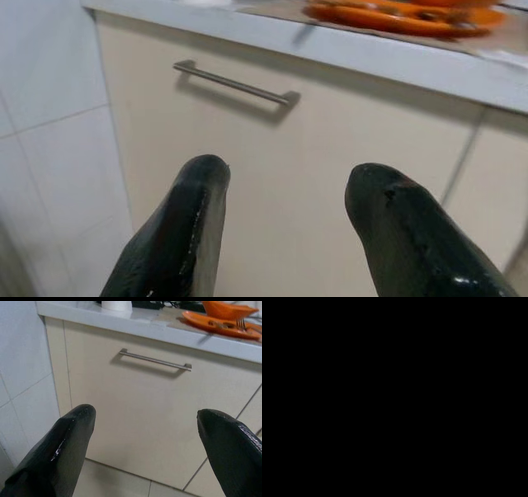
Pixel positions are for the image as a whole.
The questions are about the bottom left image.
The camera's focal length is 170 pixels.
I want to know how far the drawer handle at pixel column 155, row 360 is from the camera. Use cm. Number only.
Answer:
43.5
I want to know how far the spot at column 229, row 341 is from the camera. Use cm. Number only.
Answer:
37.3
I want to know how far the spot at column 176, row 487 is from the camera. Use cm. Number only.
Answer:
82.0
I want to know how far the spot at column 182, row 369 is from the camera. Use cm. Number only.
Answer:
44.4
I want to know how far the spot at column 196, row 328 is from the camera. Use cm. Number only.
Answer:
40.5
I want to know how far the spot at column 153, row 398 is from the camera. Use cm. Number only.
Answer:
52.5
